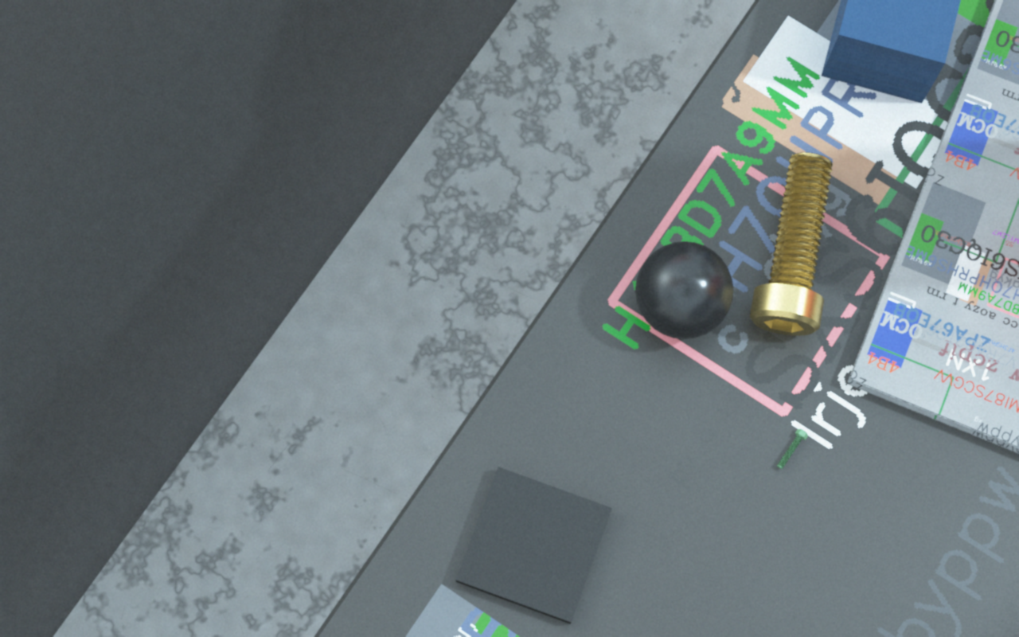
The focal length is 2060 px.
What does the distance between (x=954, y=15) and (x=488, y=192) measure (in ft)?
2.88

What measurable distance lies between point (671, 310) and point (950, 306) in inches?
5.09

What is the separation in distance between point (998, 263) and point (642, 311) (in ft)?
0.54

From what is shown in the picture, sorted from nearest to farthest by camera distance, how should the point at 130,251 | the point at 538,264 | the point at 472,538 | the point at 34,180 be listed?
the point at 472,538, the point at 34,180, the point at 130,251, the point at 538,264

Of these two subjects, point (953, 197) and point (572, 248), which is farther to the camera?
point (572, 248)

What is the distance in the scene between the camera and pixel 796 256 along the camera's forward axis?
0.90 metres

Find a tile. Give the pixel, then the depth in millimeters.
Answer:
(533, 545), 880 millimeters

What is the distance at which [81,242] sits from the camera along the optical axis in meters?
1.18

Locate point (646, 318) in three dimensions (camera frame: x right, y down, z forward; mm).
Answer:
(60, 0, 891)

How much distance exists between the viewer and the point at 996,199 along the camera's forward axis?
0.92 metres

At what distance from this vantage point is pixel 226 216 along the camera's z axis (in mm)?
1406

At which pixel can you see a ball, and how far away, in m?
(684, 290), 0.876 m

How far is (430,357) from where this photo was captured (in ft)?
5.63

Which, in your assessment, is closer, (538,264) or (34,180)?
(34,180)

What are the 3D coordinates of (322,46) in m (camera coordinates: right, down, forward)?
(-0.125, -0.182, 1.378)

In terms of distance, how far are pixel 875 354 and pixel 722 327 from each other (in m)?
0.07

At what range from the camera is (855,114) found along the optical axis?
0.94 metres

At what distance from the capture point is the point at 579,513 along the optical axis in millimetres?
884

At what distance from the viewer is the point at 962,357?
903mm
